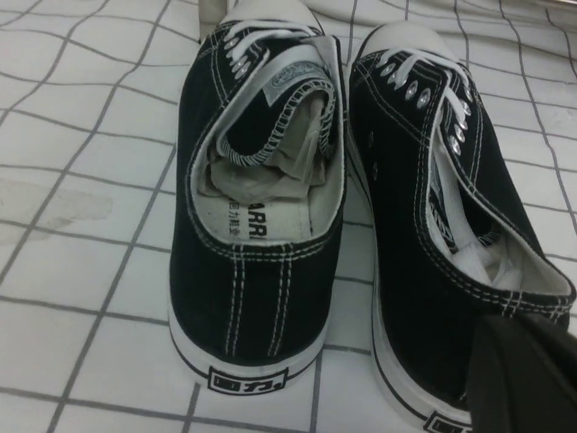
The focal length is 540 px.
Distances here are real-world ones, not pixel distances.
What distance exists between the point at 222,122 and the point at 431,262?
0.349 ft

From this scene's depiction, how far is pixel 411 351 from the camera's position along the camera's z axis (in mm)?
200

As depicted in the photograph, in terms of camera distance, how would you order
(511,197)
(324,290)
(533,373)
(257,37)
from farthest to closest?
(257,37)
(511,197)
(324,290)
(533,373)

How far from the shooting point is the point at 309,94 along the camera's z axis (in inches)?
8.83

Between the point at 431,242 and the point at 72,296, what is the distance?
0.512 feet

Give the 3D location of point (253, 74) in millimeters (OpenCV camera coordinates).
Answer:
(-14, -59, 227)

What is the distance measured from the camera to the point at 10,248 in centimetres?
25.6

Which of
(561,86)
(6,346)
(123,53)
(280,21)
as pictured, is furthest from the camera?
(561,86)

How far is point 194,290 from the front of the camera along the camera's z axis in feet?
0.61

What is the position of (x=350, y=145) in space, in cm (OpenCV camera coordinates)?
(3.5, -4.0, 30.7)

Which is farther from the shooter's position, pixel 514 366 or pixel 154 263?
pixel 154 263

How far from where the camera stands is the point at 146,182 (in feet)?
0.97

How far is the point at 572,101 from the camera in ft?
1.36

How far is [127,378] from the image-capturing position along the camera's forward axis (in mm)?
218

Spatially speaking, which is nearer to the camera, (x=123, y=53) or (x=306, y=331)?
(x=306, y=331)

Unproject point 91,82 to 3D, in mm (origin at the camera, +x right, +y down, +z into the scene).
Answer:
(-127, -86, 355)

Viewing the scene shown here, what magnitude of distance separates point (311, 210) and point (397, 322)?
76mm

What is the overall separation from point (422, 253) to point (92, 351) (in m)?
0.14

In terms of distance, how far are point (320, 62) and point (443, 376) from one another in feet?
0.47

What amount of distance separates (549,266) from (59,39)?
1.135 feet

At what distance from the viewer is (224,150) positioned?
9.48 inches

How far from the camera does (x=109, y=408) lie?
209 millimetres
